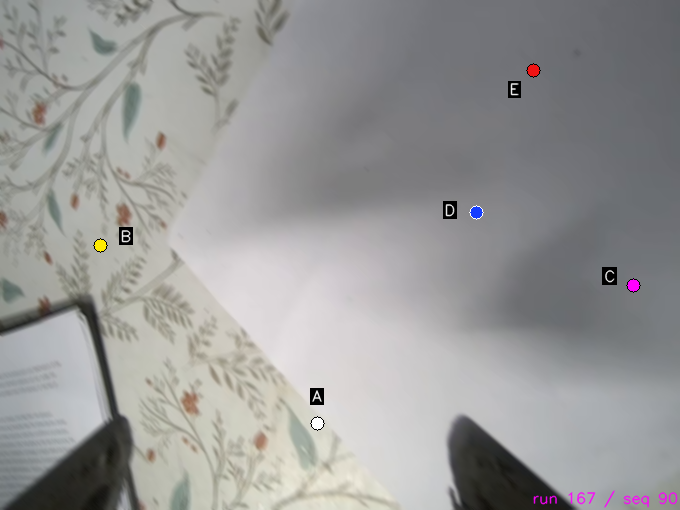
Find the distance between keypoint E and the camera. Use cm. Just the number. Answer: 12.3
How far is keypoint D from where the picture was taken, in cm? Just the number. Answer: 13.1
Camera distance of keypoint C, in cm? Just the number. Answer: 12.1
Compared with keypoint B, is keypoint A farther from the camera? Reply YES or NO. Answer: NO
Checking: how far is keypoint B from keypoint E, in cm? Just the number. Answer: 23.8
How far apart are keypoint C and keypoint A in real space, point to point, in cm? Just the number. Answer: 13.0
